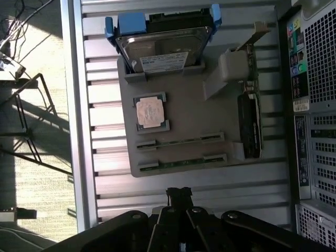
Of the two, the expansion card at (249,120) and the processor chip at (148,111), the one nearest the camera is the expansion card.
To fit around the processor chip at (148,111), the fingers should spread 0.04 m.
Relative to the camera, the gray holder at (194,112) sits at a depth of 0.35 m.
